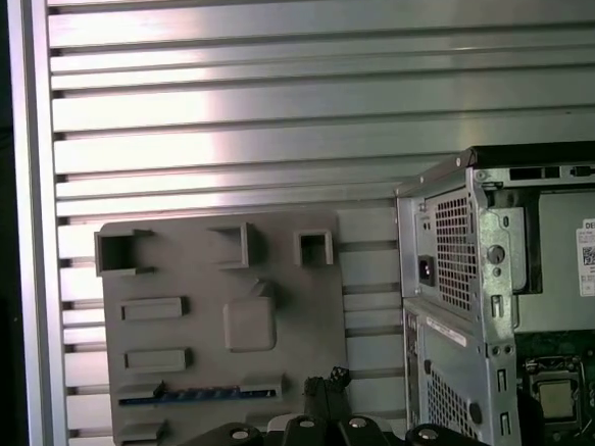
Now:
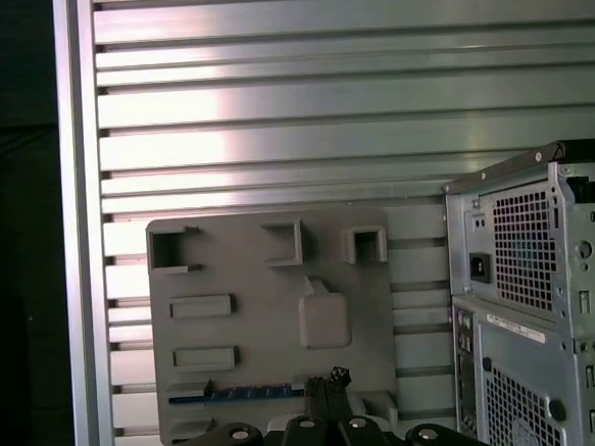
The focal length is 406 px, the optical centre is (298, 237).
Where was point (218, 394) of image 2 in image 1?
[169, 395]
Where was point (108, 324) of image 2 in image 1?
[63, 326]
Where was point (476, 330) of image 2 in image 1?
[419, 332]
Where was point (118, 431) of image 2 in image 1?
[73, 432]
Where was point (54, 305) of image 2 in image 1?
hidden
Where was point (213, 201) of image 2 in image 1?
[167, 204]
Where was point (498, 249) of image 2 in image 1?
[439, 252]
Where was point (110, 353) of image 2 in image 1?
[65, 355]
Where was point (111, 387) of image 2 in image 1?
[66, 388]
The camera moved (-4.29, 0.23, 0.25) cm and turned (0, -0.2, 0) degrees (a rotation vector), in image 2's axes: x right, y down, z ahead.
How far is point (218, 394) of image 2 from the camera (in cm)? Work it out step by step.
Match in image 1: (169, 395)
Lens distortion: small
With the camera's turn undone = (169, 395) rotated by (0, 0.2, 0) degrees = (171, 395)
Parallax in x = 171 - 218 = -47 px
Pixels from centre = 171 - 298 = -127 px
Depth = (focal length · move right - pixels from centre · move ahead) / parallax = (406 · (-4.29) - (-127) · 0.25) / (-47) = (-1741.74 - (-31.75)) / (-47) = -1709.99 / (-47) = 36.4 cm
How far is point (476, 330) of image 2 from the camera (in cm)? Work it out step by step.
Match in image 1: (419, 332)
Lens distortion: small
With the camera's turn undone = (419, 332) rotated by (0, 0.2, 0) degrees = (421, 332)
Parallax in x = 421 - 476 = -55 px
Pixels from centre = 421 - 298 = 123 px
Depth = (focal length · move right - pixels from centre · move ahead) / parallax = (406 · (-4.29) - 123 · 0.25) / (-55) = (-1741.74 - 30.75) / (-55) = -1772.49 / (-55) = 32.2 cm
